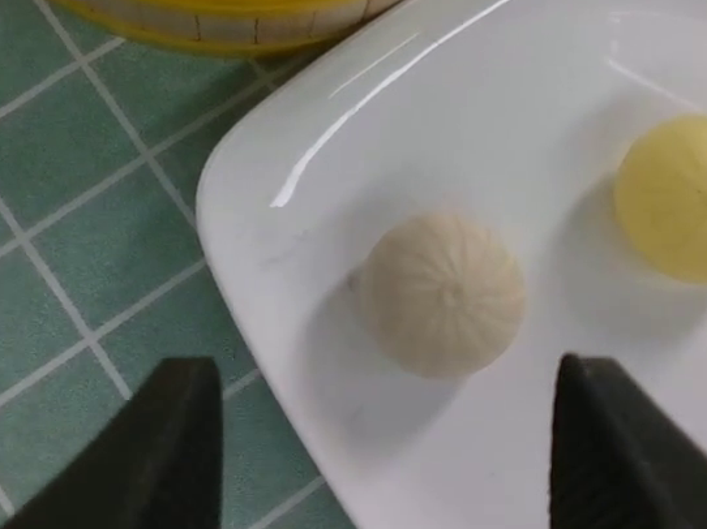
The off-white bun measures 1.9 in across.
From the lens, the off-white bun is about 13.9 in away.
